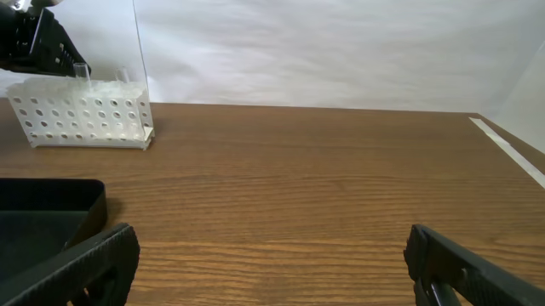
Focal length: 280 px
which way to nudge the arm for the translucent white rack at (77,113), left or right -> left
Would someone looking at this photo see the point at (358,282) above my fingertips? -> no
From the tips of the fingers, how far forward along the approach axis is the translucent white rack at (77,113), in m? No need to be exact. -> 0.29
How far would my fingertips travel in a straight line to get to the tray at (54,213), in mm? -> 338
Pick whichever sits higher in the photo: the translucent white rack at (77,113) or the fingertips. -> the translucent white rack at (77,113)
